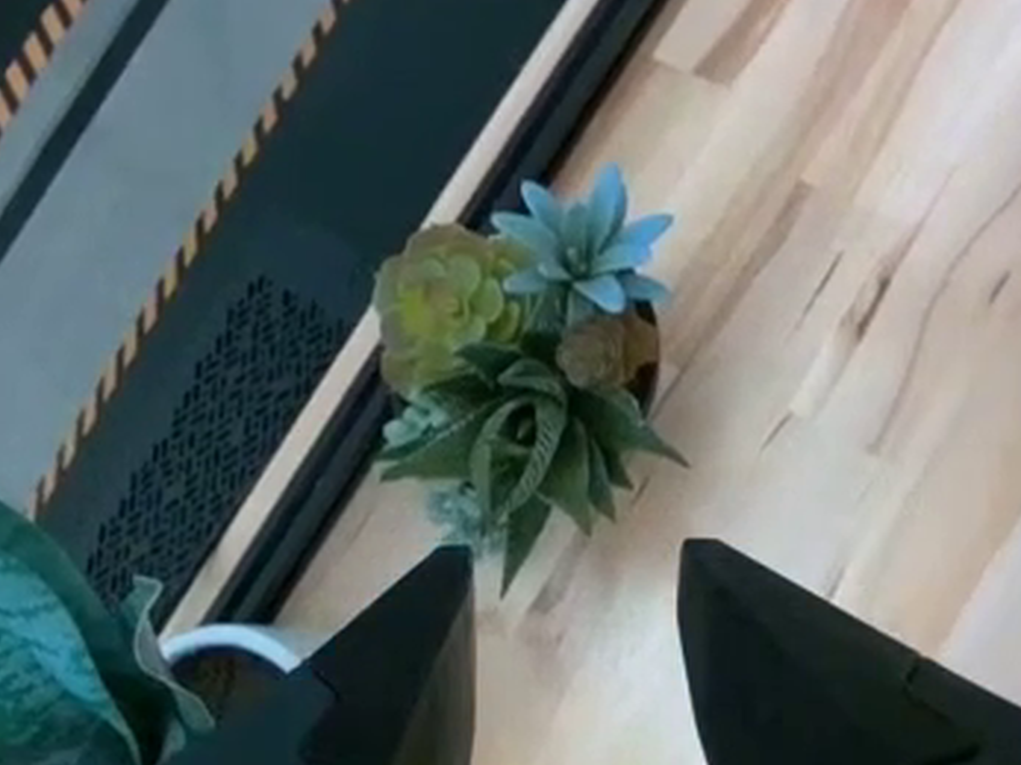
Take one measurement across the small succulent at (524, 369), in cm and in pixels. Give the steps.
True size ≈ 10.5 cm
Opposite edges: (515, 212), (535, 538)
Size in the image = √((535 - 515)² + (538 - 212)²) = 327 px
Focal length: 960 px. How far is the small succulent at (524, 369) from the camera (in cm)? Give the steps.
Distance from the camera = focal length × true size / size in the image = 960 × 10.5 / 327 = 30.8 cm
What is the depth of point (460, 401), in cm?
31.7
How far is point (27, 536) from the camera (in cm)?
27.0
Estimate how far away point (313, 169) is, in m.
1.465
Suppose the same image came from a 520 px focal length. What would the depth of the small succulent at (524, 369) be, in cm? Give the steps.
Distance from the camera = focal length × true size / size in the image = 520 × 10.5 / 327 = 16.7 cm
